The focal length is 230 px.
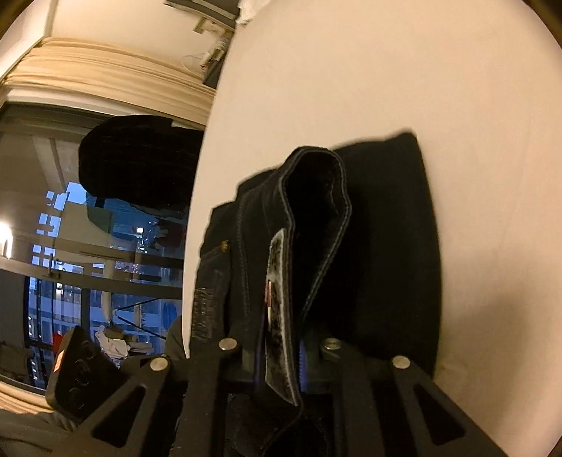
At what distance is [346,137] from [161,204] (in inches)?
45.08

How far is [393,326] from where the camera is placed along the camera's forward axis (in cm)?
11.8

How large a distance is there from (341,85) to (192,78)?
1887mm

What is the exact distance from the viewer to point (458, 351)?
93mm

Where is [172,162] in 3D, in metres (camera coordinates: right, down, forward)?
(-0.563, -0.349, 1.082)

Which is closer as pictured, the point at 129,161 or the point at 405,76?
the point at 405,76

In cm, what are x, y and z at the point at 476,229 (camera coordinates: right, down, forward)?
(12.8, -0.2, 11.1)

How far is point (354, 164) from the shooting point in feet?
0.548

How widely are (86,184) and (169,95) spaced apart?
0.955 metres

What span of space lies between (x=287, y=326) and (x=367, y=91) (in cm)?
24.2

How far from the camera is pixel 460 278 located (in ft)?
0.365

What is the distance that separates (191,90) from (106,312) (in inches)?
88.01

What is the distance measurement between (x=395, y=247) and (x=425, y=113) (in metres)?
0.125

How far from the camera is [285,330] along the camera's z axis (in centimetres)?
9.3

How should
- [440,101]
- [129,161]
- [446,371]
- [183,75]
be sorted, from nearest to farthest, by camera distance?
[446,371] → [440,101] → [129,161] → [183,75]

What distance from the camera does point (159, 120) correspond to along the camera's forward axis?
3.745 ft

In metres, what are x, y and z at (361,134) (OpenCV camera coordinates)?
(0.079, -0.094, 0.206)

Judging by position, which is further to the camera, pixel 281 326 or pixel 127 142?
pixel 127 142

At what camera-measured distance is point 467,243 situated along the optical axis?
11.5cm

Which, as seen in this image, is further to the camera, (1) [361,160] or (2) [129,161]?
(2) [129,161]

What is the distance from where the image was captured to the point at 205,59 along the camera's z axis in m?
1.427

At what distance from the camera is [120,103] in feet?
3.987

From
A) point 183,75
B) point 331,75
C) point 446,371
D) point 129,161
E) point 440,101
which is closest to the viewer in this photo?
point 446,371
